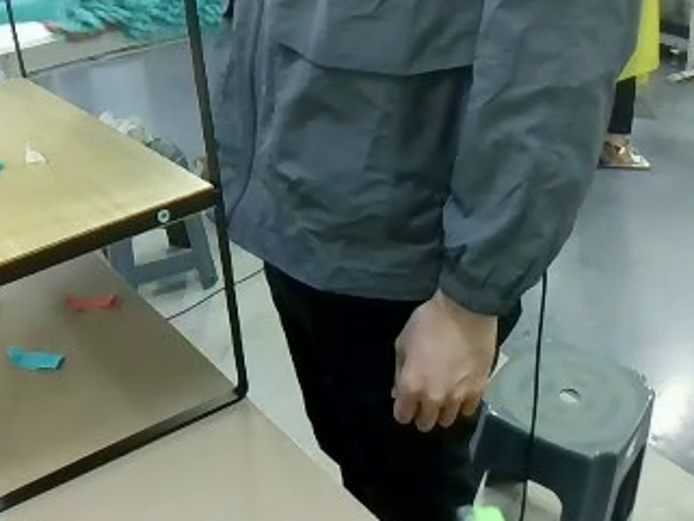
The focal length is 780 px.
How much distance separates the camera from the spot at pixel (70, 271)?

Roughly 70.1 centimeters.

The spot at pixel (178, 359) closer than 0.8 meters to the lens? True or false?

True.

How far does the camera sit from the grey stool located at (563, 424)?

Roughly 113.6 centimeters.

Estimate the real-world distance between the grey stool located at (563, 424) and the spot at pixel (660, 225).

Roughly 144.9 centimeters.

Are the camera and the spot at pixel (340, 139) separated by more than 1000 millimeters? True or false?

False.

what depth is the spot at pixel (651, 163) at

Roughly 278.3 centimeters.

